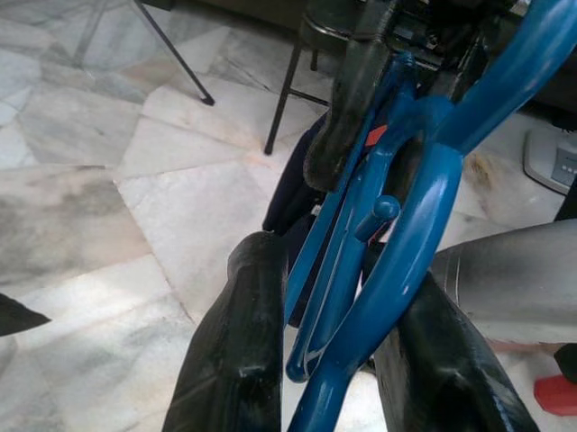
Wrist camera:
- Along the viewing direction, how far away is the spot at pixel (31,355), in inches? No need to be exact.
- Roughly 29 in from the viewpoint.
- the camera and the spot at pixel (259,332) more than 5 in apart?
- no
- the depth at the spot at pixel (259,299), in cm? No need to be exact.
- The spot at pixel (259,299) sits about 7 cm away.
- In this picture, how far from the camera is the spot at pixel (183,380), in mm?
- It's about 61 mm away.
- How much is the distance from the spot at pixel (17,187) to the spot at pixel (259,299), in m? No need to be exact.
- Straight line: 1.10 m.
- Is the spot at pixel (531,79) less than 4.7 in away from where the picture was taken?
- yes
